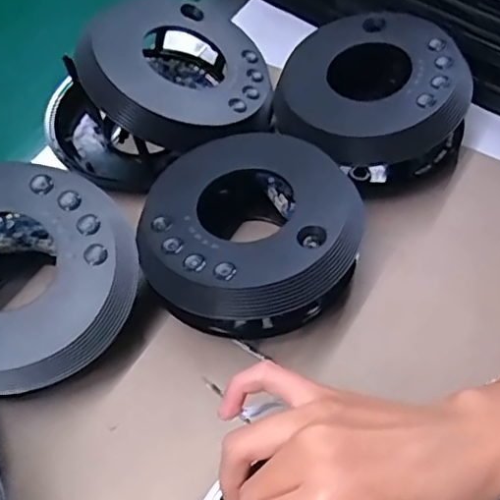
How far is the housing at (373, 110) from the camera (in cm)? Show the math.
Endpoints: (272, 102), (471, 102)
Real size ≈ 13.7 cm
Size in pixels = 471 − 272 = 199 px
Focal length ≈ 570 px
Distance from the camera = focal length × real size ÷ size in pixels = 570 × 13.7 ÷ 199 = 39.2 cm
